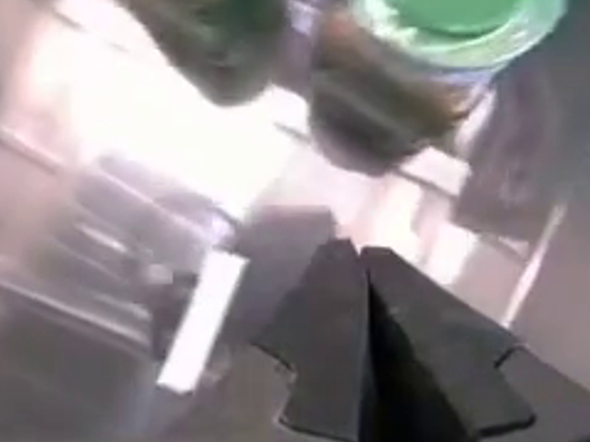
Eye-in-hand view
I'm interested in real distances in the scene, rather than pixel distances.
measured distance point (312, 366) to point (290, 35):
22.0 cm
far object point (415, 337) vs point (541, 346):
Point (541, 346)
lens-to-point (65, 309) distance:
26.7 cm
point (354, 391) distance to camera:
6.6 cm
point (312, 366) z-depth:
7.1 cm
